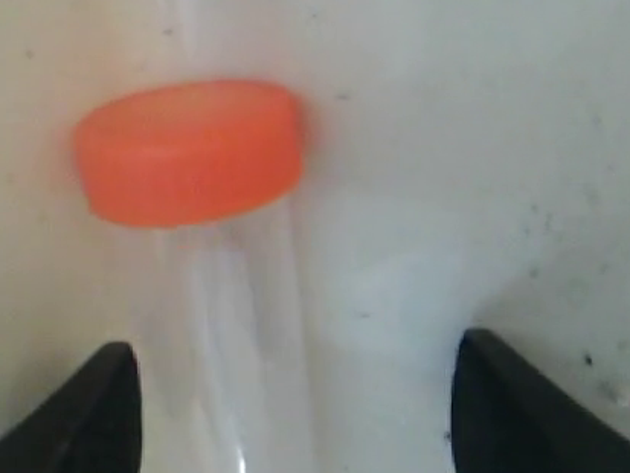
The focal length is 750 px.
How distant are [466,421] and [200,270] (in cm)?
4.8

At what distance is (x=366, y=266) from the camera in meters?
0.12

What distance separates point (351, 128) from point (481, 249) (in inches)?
1.06

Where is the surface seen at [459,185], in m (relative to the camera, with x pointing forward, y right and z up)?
(0.112, 0.022, 0.008)

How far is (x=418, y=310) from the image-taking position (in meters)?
0.12

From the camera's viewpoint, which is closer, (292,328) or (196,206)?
(196,206)

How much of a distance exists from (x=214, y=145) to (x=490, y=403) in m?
0.05

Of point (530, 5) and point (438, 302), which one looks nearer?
point (530, 5)

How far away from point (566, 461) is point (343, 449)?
6.1 cm

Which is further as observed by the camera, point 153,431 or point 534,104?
point 153,431

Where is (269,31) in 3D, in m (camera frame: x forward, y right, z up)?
(0.112, -0.007, 0.031)

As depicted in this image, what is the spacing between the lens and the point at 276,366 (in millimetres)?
132

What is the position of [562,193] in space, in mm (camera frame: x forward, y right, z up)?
(108, 35, 6)

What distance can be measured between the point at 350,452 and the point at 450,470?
0.70 inches

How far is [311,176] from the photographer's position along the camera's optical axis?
12.1 centimetres

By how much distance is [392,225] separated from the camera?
0.12m

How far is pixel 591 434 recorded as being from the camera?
3.51 inches

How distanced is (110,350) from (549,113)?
0.07 m

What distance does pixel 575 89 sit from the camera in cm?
10.2

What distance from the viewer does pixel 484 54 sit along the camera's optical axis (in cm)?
10.4

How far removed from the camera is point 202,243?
0.12 metres
